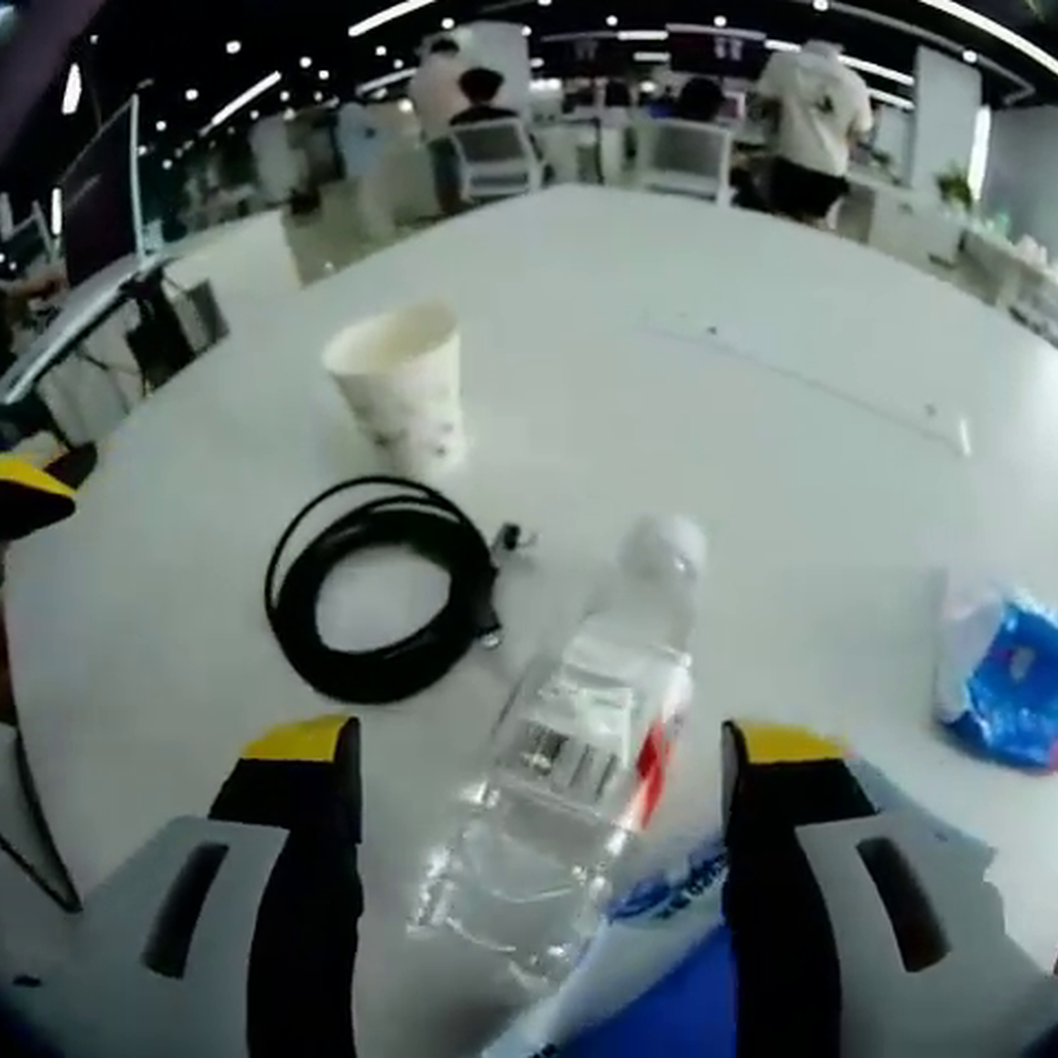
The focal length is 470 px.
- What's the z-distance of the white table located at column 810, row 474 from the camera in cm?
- 23.4 centimeters
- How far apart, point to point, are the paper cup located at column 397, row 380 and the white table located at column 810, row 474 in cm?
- 22.5 centimeters
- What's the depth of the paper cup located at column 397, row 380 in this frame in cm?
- 20.0 centimeters
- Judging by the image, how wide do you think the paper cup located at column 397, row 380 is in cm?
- 5.5 centimeters
